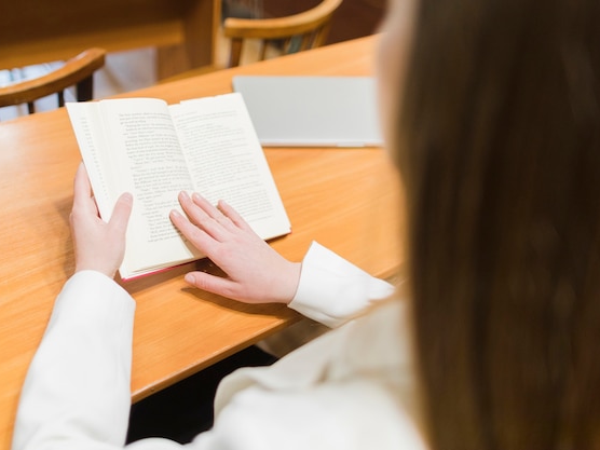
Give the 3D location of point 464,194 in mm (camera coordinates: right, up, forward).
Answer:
(107, 20, 380)

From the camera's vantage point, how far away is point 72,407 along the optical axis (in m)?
0.63

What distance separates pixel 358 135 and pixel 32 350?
699 mm

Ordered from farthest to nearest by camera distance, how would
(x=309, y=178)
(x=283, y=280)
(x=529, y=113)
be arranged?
(x=309, y=178) > (x=283, y=280) > (x=529, y=113)

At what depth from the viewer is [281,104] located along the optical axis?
1152 mm

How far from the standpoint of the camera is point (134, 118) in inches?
34.3

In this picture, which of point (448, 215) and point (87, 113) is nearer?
point (448, 215)

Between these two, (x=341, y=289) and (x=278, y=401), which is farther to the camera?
(x=341, y=289)

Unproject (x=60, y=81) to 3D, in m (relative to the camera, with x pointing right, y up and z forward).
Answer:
(-0.45, 0.27, 1.09)

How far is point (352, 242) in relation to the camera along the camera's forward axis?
37.6 inches

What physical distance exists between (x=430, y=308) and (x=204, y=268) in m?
0.51

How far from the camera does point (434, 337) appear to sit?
0.44 metres

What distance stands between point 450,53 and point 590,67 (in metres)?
0.08

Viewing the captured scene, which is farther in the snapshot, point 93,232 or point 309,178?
point 309,178

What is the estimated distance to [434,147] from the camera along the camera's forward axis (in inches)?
15.0

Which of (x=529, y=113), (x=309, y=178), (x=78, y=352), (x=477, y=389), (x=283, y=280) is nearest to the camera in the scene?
(x=529, y=113)

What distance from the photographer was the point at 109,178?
2.71ft

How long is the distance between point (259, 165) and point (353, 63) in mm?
499

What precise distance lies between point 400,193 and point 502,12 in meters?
0.17

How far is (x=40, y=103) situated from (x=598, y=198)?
2.43 m

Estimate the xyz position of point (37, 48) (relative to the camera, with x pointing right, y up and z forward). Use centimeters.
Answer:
(-90, 61, 199)

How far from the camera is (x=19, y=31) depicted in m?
1.93

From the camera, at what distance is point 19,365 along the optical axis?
71 cm
